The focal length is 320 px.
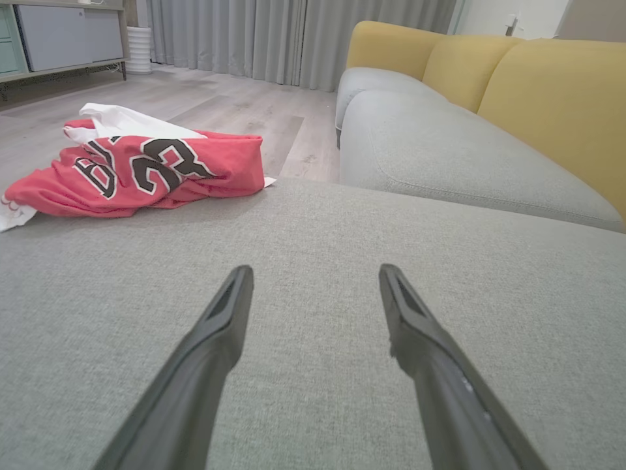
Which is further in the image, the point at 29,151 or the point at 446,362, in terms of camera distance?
the point at 29,151

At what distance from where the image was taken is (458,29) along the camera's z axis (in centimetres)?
289.3

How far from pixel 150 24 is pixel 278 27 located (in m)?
1.34

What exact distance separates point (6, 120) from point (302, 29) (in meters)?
2.71

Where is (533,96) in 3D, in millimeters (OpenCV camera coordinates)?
(779, -488, 1114)

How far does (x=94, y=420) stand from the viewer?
0.508ft

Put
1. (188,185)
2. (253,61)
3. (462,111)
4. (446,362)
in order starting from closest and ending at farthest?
(446,362) → (188,185) → (462,111) → (253,61)

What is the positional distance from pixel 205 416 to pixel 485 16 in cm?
311.7

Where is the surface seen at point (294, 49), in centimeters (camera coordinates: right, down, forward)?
(-19.3, -193.6, 337.6)

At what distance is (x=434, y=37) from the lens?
97.88 inches

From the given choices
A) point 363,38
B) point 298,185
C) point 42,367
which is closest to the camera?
point 42,367

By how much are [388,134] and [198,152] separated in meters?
0.62

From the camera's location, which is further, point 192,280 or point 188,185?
point 188,185

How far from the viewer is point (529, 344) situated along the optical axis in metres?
0.22

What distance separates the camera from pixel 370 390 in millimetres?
183

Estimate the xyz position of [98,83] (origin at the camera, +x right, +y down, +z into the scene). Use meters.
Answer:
(-1.608, -1.138, 2.381)

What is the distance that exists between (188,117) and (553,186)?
1882 millimetres

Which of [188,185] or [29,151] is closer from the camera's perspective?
[188,185]

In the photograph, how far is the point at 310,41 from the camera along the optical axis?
3.33 meters

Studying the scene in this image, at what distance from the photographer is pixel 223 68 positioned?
11.554 feet

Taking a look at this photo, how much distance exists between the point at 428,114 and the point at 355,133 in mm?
236

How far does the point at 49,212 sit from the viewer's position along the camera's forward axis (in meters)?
0.28

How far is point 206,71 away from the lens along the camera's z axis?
11.503 feet
